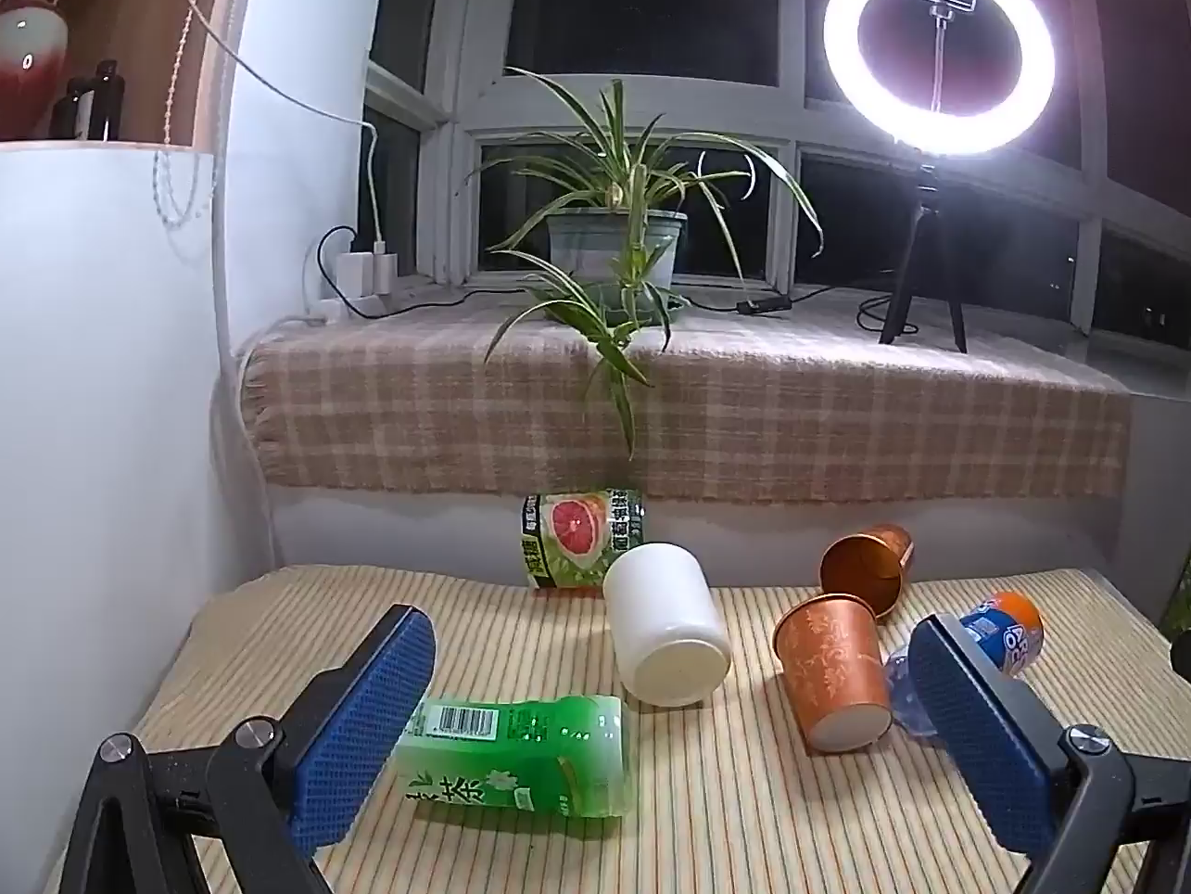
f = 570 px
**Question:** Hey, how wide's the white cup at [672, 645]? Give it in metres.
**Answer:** I'd put it at 0.066 m.

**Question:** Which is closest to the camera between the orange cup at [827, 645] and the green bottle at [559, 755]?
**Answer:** The green bottle is closer.

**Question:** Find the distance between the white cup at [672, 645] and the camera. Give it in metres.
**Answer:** 0.313 m, roughly.

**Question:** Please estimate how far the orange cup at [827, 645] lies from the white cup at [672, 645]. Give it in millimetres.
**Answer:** roughly 92 mm

